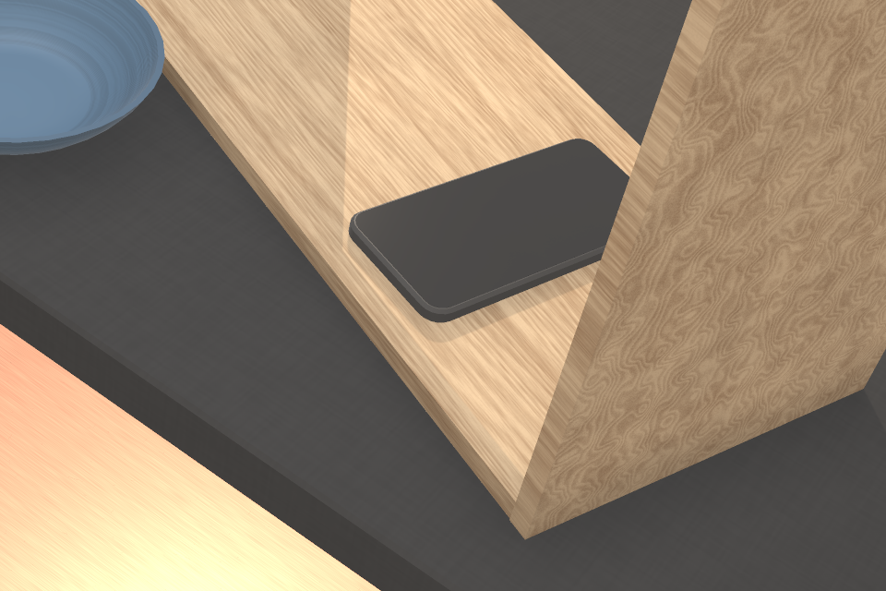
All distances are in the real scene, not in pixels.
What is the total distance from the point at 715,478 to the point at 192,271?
23.4 cm

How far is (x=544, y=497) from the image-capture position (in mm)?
570

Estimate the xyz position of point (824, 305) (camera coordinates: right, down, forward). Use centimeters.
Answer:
(14.7, 0.4, 59.6)

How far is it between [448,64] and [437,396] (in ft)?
0.74

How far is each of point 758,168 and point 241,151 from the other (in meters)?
0.28

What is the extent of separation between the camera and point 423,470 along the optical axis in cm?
60.1

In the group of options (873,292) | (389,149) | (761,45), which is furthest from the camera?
(389,149)

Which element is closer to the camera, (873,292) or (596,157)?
(873,292)

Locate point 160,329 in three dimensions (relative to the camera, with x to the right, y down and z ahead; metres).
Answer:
(-0.115, 0.014, 0.628)

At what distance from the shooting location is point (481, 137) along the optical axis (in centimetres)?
74.2

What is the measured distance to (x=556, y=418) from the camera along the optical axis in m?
0.55

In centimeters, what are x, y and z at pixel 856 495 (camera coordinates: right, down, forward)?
(16.9, 8.2, 63.5)

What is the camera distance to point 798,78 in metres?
0.47

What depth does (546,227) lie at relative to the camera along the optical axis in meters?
0.69

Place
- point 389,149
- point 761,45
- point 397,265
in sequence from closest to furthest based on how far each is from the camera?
point 761,45, point 397,265, point 389,149

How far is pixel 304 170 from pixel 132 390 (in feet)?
0.45

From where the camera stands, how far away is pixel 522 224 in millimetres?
689

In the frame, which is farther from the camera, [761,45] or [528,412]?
[528,412]

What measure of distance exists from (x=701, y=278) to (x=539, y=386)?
0.12 metres

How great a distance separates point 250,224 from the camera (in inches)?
26.89

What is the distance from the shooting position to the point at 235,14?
77.6cm

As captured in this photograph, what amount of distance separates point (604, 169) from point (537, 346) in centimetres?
12.0
